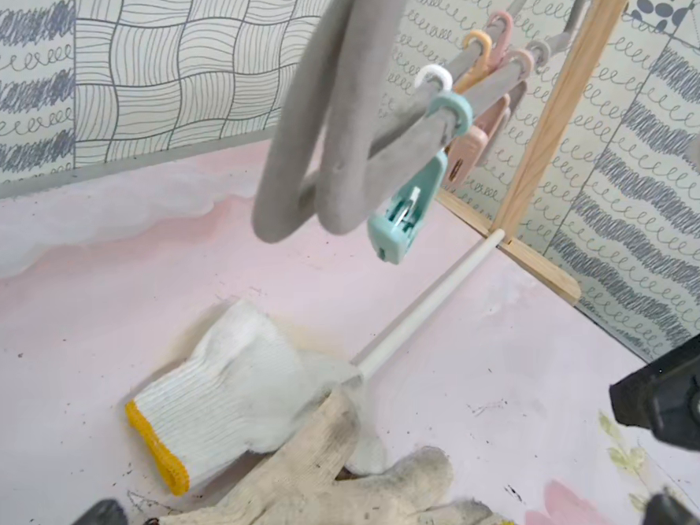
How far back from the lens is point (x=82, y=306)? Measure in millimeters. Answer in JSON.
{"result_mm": 397}

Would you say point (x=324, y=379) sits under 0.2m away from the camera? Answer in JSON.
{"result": false}

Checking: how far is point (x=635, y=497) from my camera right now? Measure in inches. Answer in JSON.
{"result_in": 16}

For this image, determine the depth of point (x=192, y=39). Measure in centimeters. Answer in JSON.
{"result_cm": 53}

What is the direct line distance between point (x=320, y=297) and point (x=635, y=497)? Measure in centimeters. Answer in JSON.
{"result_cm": 29}

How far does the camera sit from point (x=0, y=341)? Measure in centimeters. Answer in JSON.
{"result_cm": 36}

